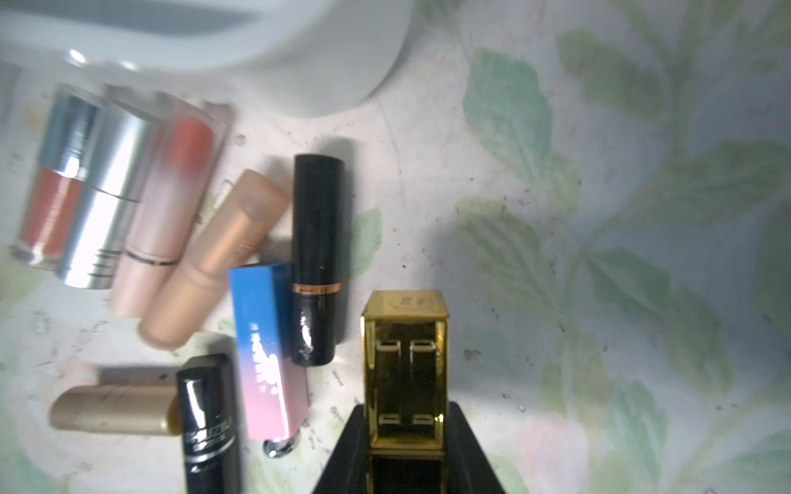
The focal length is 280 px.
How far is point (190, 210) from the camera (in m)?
0.123
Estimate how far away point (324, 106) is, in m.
0.122
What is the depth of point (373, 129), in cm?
12.1
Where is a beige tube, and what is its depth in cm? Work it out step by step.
Position in the image: (253, 206)
Edge pixels: (152, 345), (271, 181)
Apparent size = √((271 - 152)² + (345 - 181)²) = 203 px
True size ≈ 8.8 cm
Distance = focal length · true size / apparent size = 280 · 8.8 / 203 = 12.1 cm
